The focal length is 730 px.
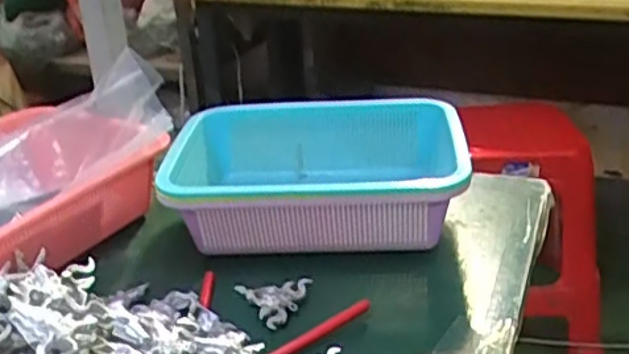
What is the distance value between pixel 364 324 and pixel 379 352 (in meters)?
0.026

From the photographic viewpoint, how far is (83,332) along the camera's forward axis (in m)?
0.400

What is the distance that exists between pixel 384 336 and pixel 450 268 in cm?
8.7

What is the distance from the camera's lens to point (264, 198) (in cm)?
58.6

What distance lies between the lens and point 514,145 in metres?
1.319

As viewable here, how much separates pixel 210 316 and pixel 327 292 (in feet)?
0.315

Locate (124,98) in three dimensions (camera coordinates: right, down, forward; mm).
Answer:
(-190, -79, 732)

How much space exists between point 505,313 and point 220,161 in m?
0.316

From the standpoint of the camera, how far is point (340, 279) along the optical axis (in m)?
0.594

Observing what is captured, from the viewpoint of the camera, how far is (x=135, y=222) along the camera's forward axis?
699mm

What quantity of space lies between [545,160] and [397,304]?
2.824 ft

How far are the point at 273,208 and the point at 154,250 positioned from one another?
13.7 centimetres

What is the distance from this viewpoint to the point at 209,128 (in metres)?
0.715

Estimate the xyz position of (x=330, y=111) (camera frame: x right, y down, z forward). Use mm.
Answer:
(16, -64, 717)

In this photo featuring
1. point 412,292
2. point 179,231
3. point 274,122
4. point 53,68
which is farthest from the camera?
point 53,68

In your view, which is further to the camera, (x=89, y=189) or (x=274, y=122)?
(x=274, y=122)

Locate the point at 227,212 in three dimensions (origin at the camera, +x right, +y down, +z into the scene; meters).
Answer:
(-0.071, 0.029, 0.599)

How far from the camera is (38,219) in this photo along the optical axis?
60.1cm

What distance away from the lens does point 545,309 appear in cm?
145.8

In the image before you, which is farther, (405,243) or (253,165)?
(253,165)

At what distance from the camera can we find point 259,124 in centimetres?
72.0

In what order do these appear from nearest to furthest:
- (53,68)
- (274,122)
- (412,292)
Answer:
(412,292) < (274,122) < (53,68)

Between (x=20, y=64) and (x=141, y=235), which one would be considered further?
(x=20, y=64)
